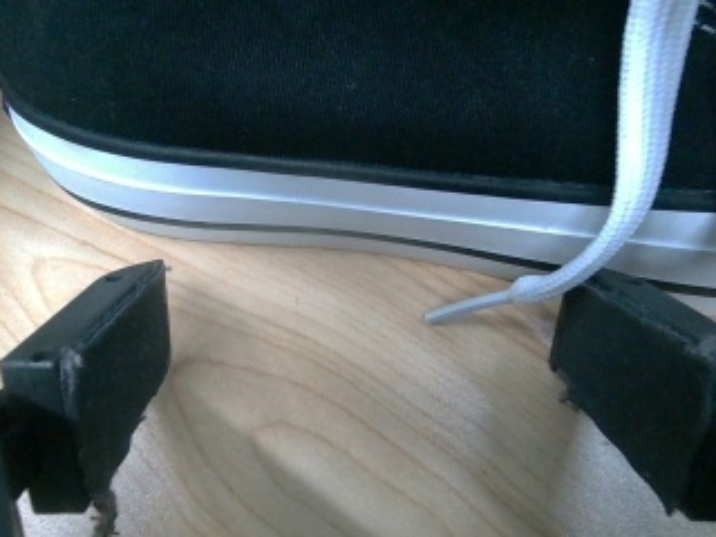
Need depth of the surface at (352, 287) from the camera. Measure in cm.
11.0cm
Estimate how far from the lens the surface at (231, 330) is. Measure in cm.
10.3cm
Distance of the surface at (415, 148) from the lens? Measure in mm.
82mm
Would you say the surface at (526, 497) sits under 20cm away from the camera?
Yep
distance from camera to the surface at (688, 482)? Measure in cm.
6.6cm
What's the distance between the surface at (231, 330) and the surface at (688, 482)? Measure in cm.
8.0cm
